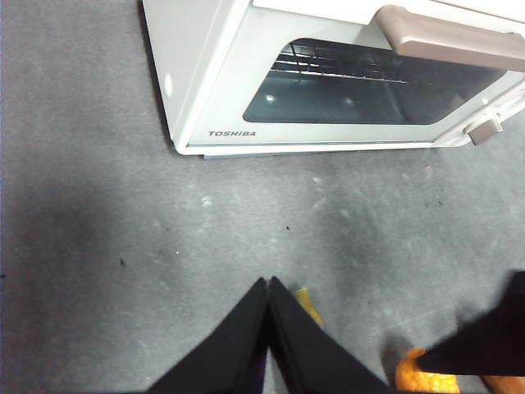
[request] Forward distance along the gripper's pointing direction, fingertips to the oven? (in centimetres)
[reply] 14.9 centimeters.
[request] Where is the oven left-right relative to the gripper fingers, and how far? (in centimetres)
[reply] 0.7 centimeters to the left.
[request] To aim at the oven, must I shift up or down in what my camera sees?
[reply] Up.
